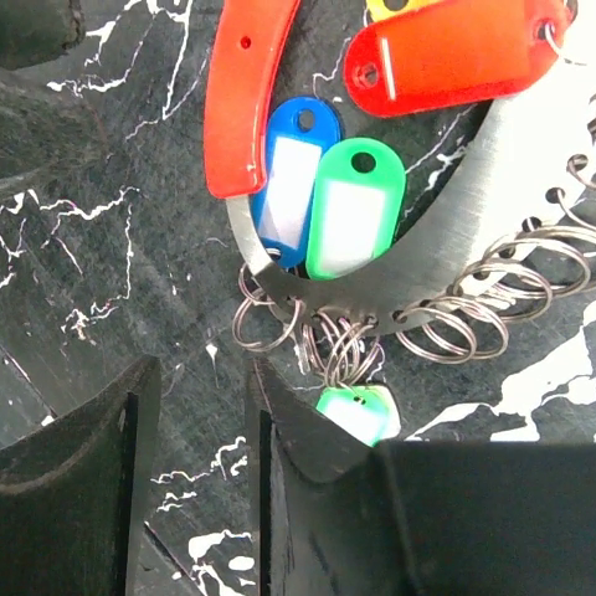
* **true length of the green key at (359, 183):** 36 mm.
* **the green key at (359, 183) measured width:** 23 mm.
* **distance between the green key at (359, 183) and the blue tag at (304, 130):** 25 mm.
* **distance camera to the green key at (359, 183):** 137 mm.
* **lens-to-blue tag at (304, 130) distance:** 149 mm.
